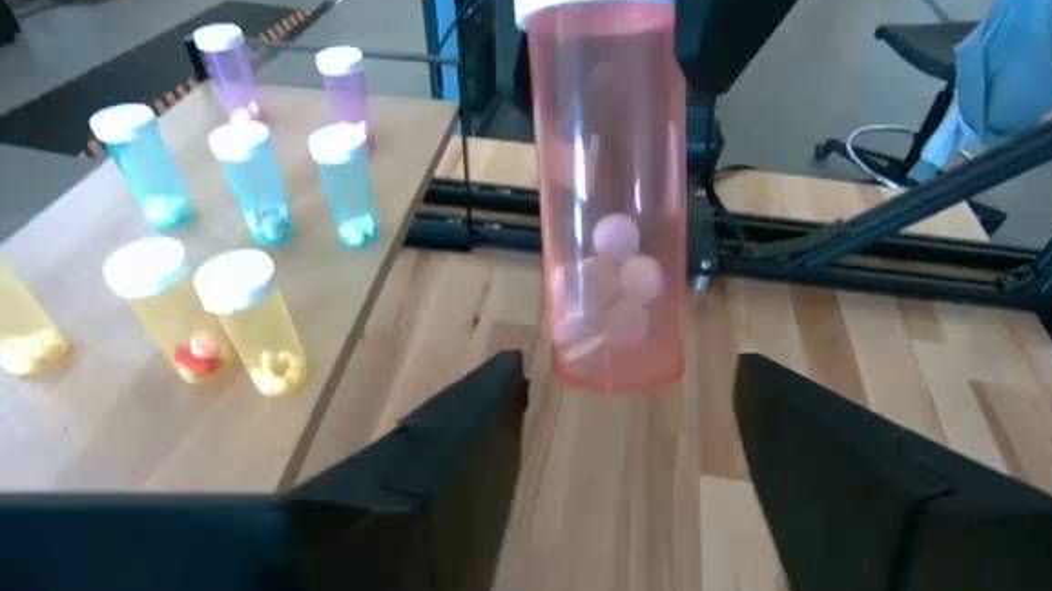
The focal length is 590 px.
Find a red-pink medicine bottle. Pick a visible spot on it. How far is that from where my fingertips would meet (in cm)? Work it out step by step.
Where the fingertips would meet: at (642, 382), depth ≈ 11.0 cm
Red-pink medicine bottle: at (611, 201), depth ≈ 8.6 cm
Ahead = object depth - fingertip depth = 8.6 - 11.0 = -2.4 cm
Right of the fingertips ≈ -0.7 cm
Down from the fingertips ≈ -3.0 cm
Straight-line distance = √(ahead² + right² + down²) = √((-2.4)² + (-0.7)² + (-3.0)²) = 3.9 cm
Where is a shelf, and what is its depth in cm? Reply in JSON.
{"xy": [110, 411], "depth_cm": 23.8}
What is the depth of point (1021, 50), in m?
1.483
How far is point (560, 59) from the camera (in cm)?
8.4
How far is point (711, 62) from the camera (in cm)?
8.3
